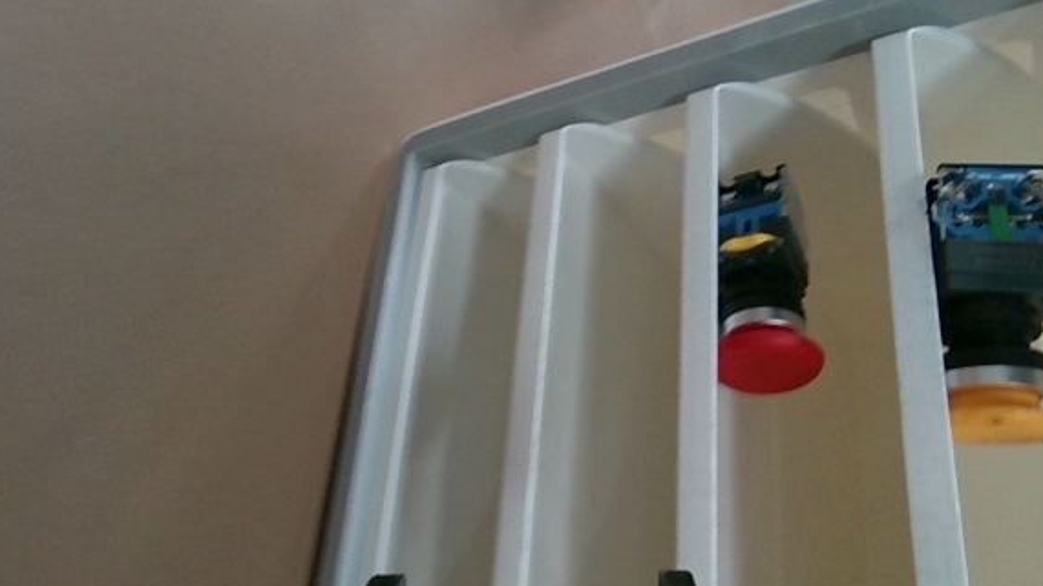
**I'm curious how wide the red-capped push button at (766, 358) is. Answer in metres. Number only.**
0.033

